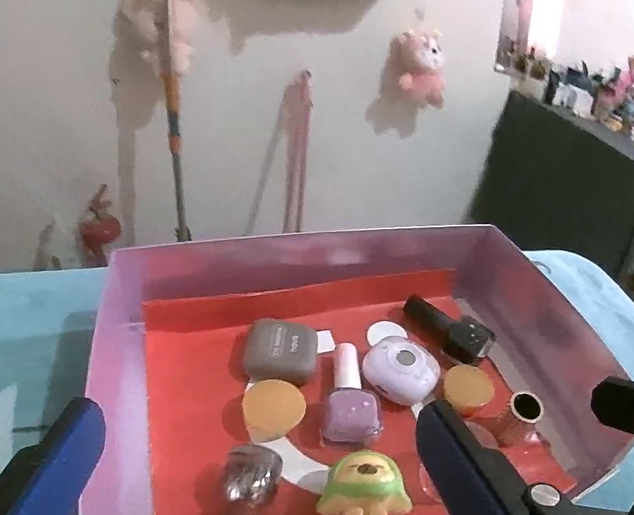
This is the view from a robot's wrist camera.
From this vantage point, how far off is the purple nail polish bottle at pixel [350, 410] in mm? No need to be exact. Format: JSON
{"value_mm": 240}
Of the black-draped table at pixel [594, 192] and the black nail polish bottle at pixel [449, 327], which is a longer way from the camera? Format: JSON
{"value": "black-draped table"}
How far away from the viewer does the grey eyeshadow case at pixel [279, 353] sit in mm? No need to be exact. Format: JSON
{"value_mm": 272}
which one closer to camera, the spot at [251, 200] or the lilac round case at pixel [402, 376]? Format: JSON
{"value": "lilac round case at pixel [402, 376]"}
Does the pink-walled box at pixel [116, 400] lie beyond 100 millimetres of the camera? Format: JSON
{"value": true}
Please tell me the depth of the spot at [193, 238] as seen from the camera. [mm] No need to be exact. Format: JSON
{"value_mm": 1369}
